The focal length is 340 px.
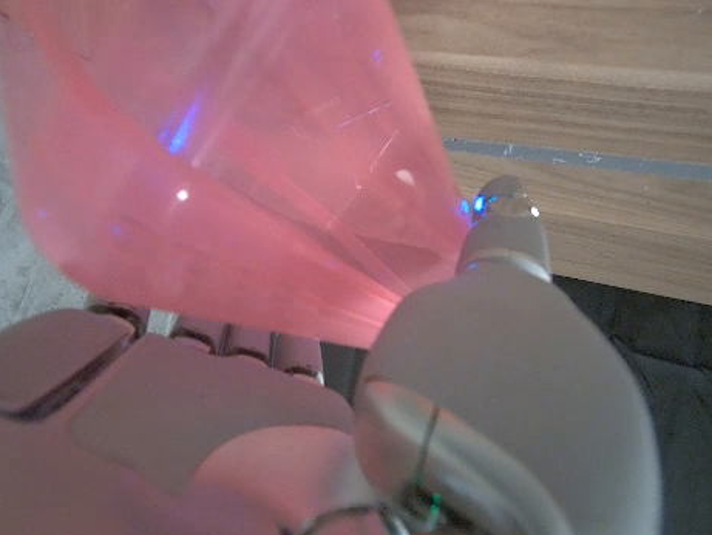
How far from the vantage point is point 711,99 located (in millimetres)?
234

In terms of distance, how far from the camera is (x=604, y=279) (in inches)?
20.34

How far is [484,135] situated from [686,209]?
0.190m

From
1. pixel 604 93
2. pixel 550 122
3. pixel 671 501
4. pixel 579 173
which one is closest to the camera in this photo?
pixel 604 93

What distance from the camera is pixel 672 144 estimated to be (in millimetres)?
272

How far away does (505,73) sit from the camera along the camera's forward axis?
240mm

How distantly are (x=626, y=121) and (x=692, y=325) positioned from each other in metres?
0.498

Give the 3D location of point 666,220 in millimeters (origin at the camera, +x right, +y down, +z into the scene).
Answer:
(282, -40, 358)

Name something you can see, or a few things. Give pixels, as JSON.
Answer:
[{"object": "case", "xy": [241, 158]}]

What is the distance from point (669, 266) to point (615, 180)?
199 mm

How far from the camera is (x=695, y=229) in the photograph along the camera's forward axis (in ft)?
1.188

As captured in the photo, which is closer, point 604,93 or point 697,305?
point 604,93

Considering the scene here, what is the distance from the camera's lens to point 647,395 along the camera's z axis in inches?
23.08

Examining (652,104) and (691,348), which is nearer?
(652,104)

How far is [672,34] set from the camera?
203mm

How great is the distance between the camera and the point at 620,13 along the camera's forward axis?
197 mm

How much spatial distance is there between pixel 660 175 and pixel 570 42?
15.4 cm

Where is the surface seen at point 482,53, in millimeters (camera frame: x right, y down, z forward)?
(77, -123, 229)
